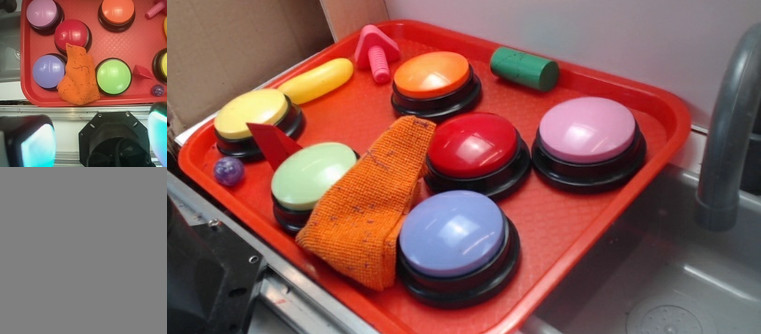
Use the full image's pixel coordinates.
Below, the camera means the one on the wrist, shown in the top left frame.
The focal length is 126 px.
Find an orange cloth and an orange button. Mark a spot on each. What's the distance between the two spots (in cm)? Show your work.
Orange cloth: at (78, 76), depth ~ 23.5 cm
Orange button: at (117, 9), depth ~ 26.2 cm
Offset across the image ~ 16.4 cm
Depth offset = 26.2 - 23.5 = 2.7 cm
Distance = sqrt(offset across the image**2 + depth offset**2) = sqrt(16.4**2 + 2.7**2) = 16.6 cm
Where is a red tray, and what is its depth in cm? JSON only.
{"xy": [138, 37], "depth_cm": 29.8}
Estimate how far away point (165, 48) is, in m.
0.30
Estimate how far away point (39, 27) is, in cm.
26.5
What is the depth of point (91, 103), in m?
0.28
